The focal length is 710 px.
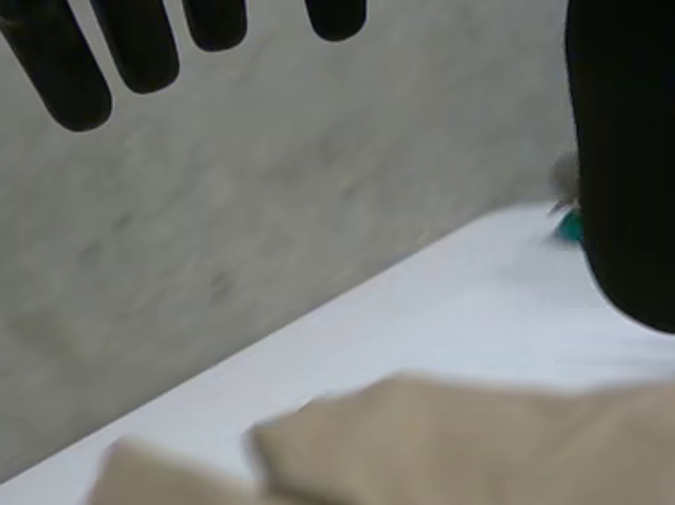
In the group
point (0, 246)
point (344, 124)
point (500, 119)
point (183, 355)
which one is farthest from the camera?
point (500, 119)

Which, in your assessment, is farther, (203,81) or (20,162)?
(203,81)

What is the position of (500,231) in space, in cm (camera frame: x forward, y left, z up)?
(90.4, -20.8, 2.7)

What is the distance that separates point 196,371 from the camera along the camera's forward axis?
0.708 meters

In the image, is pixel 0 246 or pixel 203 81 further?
pixel 203 81

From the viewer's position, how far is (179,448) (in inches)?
21.20

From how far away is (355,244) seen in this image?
0.855 metres

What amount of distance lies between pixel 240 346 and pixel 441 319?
225 millimetres

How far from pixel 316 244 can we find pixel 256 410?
28.8cm

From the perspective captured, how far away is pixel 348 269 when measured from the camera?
845 millimetres

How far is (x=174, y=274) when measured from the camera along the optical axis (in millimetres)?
697

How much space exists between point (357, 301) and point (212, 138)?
0.238 metres

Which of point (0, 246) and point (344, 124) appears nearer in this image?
point (0, 246)

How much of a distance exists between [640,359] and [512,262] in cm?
29.9

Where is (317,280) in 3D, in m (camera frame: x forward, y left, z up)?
(0.815, 0.023, -0.032)

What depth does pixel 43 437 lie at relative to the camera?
611 millimetres

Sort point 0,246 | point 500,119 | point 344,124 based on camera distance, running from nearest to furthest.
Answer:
1. point 0,246
2. point 344,124
3. point 500,119

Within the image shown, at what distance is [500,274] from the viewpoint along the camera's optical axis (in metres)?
0.719

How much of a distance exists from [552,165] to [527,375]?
2.386 feet

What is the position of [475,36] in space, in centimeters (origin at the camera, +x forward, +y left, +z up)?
(101.8, -20.1, 31.6)

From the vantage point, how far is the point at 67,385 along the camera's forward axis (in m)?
0.625

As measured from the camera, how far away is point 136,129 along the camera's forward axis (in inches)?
26.50

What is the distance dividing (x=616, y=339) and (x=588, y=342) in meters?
0.019
